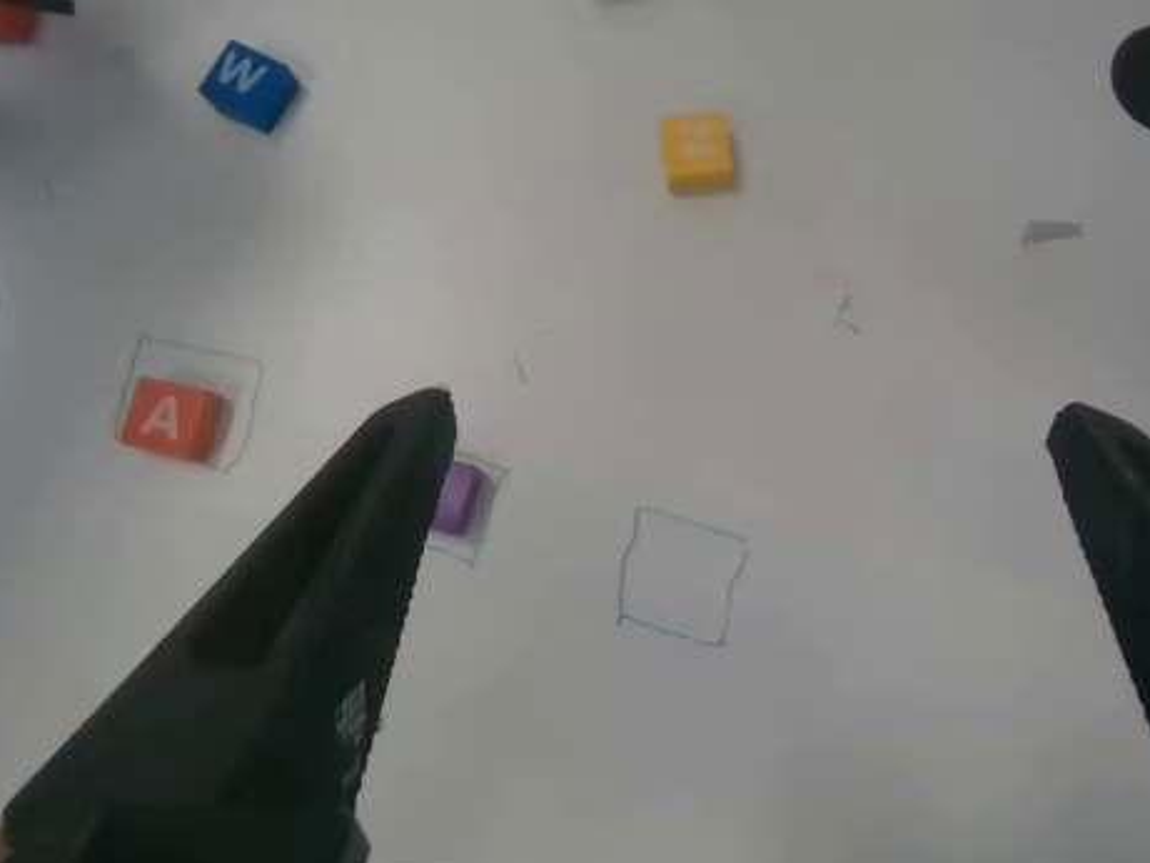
Left/right direction to push the bare drawn square at (x=684, y=559) to the block at (x=253, y=86): left.
In image terms, the vertical direction the block at (x=253, y=86) must move to reach the bare drawn square at (x=684, y=559) is down.
